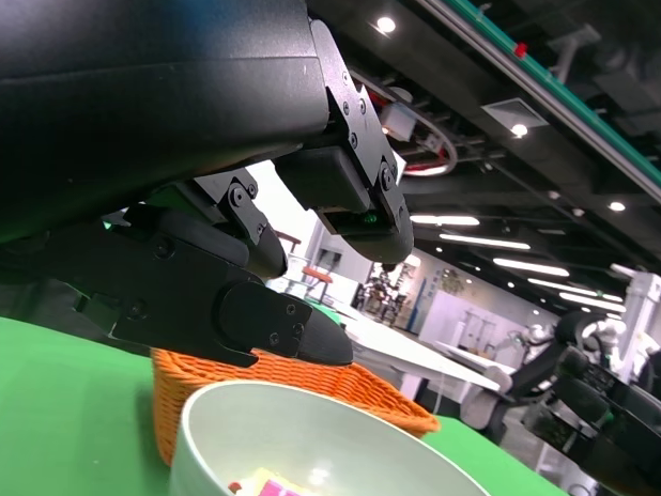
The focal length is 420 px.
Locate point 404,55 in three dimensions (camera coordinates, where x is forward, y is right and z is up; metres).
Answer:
(4.212, 0.756, 1.963)

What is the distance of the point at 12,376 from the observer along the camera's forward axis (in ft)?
1.226

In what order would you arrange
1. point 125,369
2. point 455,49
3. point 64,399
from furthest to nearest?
point 455,49
point 125,369
point 64,399

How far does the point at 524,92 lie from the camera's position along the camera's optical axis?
4.092 meters

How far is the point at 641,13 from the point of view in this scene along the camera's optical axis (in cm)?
326.4

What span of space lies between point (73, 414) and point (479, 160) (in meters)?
6.351

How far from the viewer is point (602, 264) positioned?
6.256 metres

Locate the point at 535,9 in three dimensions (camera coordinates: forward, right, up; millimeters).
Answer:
(3567, 1787, 2086)

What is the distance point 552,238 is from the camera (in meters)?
6.439

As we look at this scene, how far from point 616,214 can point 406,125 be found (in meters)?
2.974

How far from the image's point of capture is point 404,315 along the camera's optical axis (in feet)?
21.284

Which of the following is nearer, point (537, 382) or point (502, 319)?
point (537, 382)

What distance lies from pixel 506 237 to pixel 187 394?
22.714 feet

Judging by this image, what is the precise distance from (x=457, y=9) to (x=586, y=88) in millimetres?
1457

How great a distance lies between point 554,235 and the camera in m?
6.426

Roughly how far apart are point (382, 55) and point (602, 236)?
13.502 ft

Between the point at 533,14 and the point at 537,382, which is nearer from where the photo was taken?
the point at 537,382

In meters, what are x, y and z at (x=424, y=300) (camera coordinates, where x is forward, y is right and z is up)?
(6.496, 1.455, -0.822)

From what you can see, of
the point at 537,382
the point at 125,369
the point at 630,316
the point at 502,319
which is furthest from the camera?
the point at 502,319

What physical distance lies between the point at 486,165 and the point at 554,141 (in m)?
1.256

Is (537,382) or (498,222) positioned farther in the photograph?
(498,222)

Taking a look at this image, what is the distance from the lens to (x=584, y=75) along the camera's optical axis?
3637 millimetres

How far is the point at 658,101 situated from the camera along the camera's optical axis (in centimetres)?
349.8
